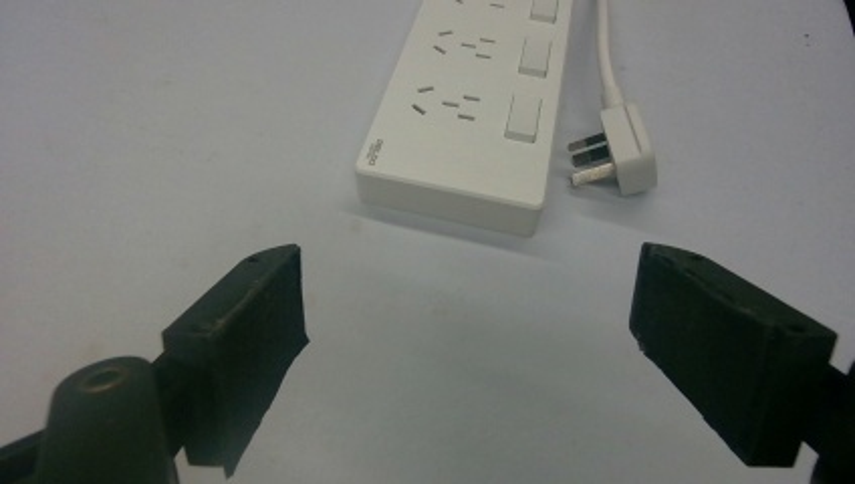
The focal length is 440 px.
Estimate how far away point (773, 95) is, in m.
0.251
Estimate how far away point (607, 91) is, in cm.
21.8
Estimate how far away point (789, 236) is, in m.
0.208
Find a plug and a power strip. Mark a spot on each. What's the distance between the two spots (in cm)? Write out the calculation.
Plug: at (614, 154), depth ≈ 19.3 cm
Power strip: at (454, 156), depth ≈ 19.9 cm
Difference in the image plane ≈ 7.0 cm
Depth difference = 19.9 − 19.3 = 0.6 cm
Straight-line distance = √(difference in the image plane² + depth difference²) = √(7.0² + 0.6²) = 7.0 cm
